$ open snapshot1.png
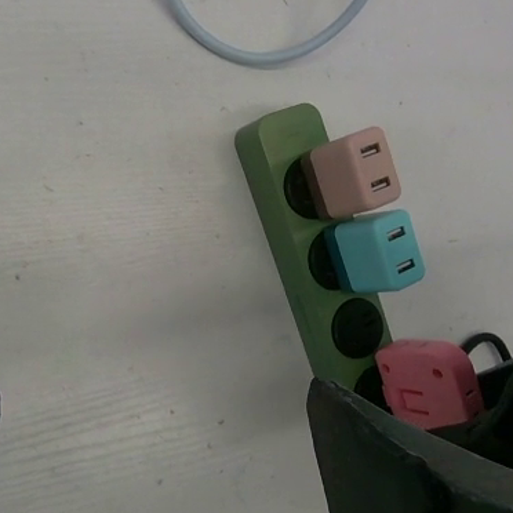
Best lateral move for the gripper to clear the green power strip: left.
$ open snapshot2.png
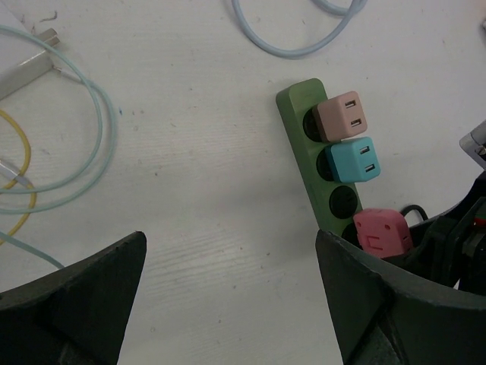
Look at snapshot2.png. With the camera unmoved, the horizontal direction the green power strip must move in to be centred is left.
